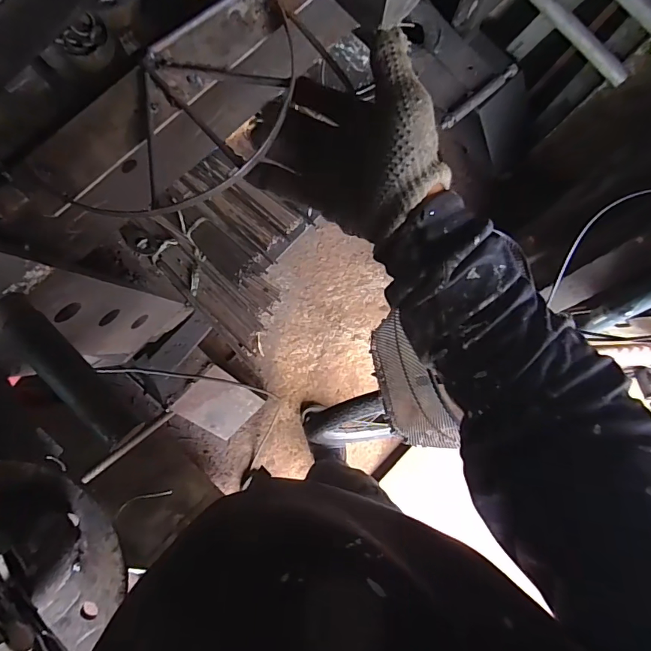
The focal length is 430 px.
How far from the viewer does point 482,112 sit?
108.4 cm

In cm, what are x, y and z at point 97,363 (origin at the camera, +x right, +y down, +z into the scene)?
(-47.7, 7.8, 90.6)

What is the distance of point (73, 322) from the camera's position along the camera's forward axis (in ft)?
1.646

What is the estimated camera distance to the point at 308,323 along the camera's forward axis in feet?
4.288

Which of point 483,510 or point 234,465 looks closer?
point 483,510

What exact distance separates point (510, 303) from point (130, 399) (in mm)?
1248

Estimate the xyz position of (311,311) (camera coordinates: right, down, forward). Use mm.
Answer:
(-44, -41, 1308)

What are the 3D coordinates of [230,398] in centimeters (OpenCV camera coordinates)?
(-24.9, 19.1, 113.7)

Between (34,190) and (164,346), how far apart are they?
0.735m

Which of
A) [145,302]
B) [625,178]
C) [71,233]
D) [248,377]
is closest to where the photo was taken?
[71,233]

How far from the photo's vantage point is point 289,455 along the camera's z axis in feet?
4.240

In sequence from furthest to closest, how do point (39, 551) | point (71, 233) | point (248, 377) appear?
point (248, 377), point (71, 233), point (39, 551)

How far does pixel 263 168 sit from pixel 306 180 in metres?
0.038

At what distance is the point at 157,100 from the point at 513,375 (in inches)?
13.07

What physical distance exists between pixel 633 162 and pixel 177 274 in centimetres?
91.4

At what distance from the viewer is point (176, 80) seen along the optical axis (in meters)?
0.337

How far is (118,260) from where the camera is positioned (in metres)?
0.818

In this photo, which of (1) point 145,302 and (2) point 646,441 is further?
(1) point 145,302

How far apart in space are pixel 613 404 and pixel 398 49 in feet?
0.899

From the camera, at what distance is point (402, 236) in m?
0.310

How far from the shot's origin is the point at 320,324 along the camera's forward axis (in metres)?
1.307

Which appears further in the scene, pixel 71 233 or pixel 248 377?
pixel 248 377

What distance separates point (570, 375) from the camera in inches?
11.17
